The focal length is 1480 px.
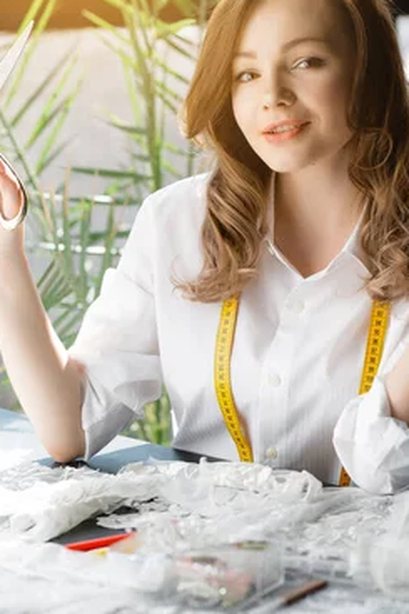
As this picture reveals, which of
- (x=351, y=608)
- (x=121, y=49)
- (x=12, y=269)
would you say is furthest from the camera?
(x=121, y=49)

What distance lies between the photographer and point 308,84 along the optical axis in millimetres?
1900

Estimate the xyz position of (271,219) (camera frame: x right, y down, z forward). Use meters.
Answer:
(0.09, -0.12, 2.03)

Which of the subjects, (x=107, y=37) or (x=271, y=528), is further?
(x=107, y=37)

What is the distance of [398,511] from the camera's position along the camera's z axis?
4.28ft

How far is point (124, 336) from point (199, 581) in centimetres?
93

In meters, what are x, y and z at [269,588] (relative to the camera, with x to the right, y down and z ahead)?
(0.05, 0.23, 1.20)

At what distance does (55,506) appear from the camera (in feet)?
4.68

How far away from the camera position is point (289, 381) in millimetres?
1932

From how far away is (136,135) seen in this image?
11.0 feet

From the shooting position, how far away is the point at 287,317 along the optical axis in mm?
1958

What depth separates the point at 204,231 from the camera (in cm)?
208

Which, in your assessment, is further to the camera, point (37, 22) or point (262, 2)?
point (37, 22)

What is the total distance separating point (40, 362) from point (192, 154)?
4.61 feet

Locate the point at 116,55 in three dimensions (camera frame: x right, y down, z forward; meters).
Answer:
(-0.21, -0.59, 3.46)

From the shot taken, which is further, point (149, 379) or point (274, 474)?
point (149, 379)

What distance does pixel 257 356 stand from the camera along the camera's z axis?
1965 mm

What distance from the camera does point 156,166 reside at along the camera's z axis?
3175 mm

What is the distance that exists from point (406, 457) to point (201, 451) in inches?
14.5

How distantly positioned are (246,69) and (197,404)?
0.46m

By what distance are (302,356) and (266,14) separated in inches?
17.7

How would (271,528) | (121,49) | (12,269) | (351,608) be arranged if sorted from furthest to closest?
(121,49) → (12,269) → (271,528) → (351,608)

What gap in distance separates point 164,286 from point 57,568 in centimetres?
85
